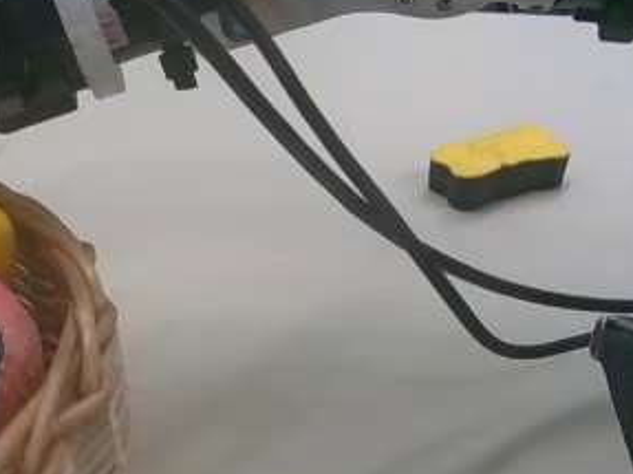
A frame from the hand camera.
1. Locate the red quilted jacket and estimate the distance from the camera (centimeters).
I can't spot any red quilted jacket.
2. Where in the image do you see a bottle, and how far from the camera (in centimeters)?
I don't see a bottle.
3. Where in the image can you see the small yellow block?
(501,164)
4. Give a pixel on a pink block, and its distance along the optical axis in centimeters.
I can't see the pink block here.
